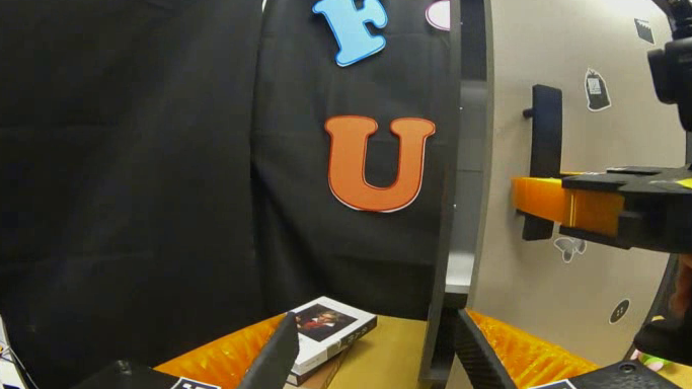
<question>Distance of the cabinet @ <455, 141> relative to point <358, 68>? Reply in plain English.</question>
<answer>Around 61.8 cm, point to point.</answer>
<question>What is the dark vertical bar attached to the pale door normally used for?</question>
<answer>It is a handle, used for pulling the door open or pushing it closed.</answer>
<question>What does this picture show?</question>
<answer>It shows a gripper camera's view of a partly open pale door, a black cloth backdrop with colourful letters on it, and a white box with a picture on its top.</answer>
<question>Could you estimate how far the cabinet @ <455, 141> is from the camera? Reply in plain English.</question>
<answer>Depth: 36.1 cm.</answer>
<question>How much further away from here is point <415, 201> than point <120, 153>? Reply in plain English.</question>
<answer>by 21.1 cm</answer>
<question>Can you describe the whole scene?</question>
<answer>A black cloth hangs across the background, with a blue letter and an orange letter on it. On the right, a pale door with a dark handle and some stickers stands partly open, and another gripper with orange fingers is at the handle. Below, a white box with a picture on it lies on a yellowish-tan surface, between the orange fingers of the gripper carrying the camera.</answer>
